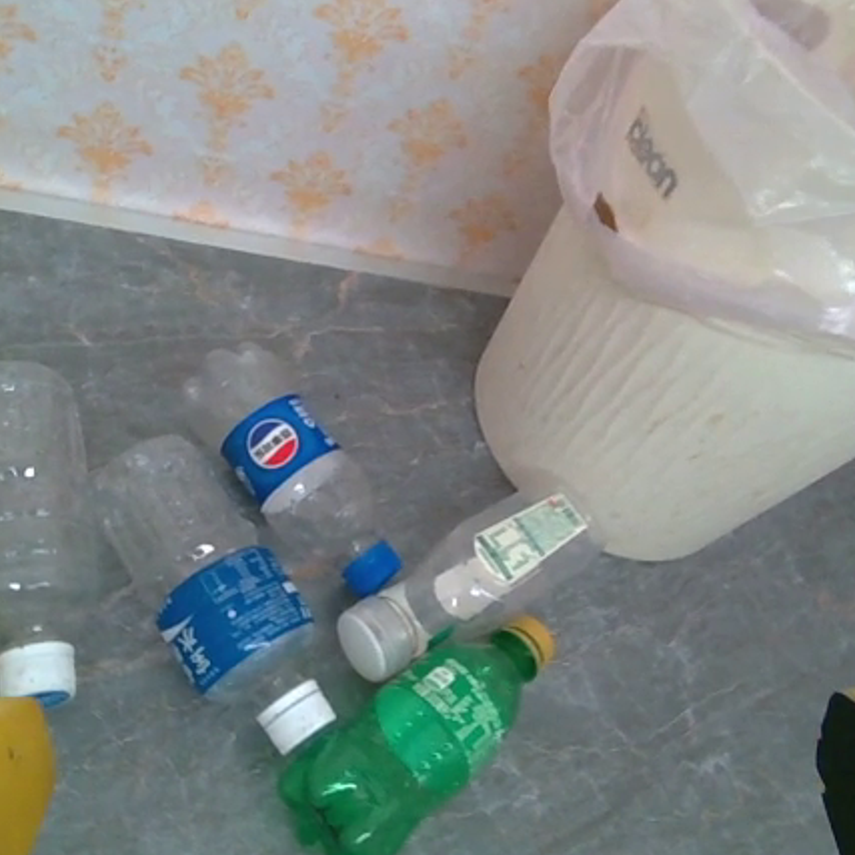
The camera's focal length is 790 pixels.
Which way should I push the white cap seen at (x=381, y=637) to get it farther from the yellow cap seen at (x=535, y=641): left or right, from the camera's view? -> left
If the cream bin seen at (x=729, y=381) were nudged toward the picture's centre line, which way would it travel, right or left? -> left
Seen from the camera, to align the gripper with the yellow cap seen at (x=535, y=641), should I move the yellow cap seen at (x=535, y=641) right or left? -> left
